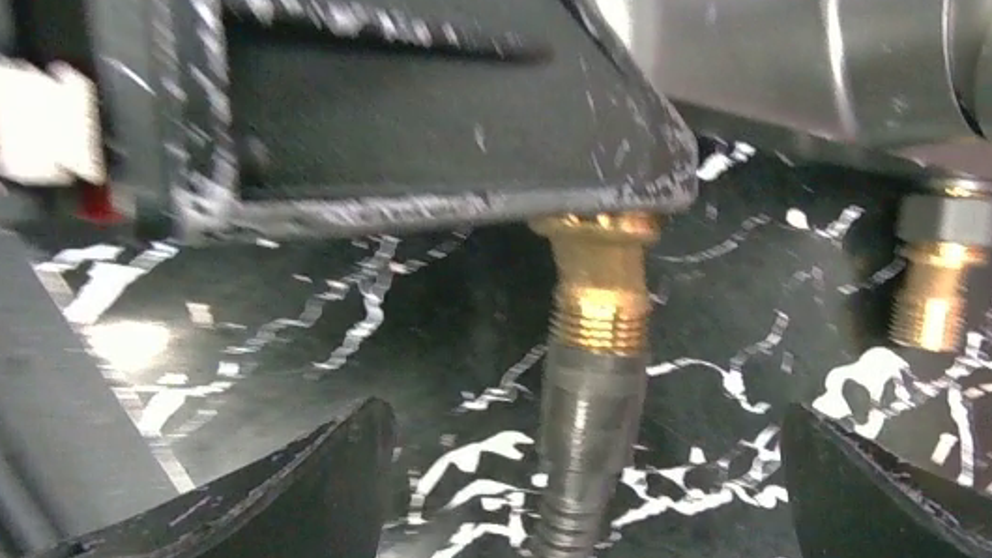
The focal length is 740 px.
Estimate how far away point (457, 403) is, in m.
0.21
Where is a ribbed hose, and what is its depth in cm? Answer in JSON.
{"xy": [592, 390], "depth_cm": 14.5}
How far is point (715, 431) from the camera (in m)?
0.23
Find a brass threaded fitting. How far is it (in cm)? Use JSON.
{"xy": [929, 308], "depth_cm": 22.6}
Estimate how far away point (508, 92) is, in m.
0.10
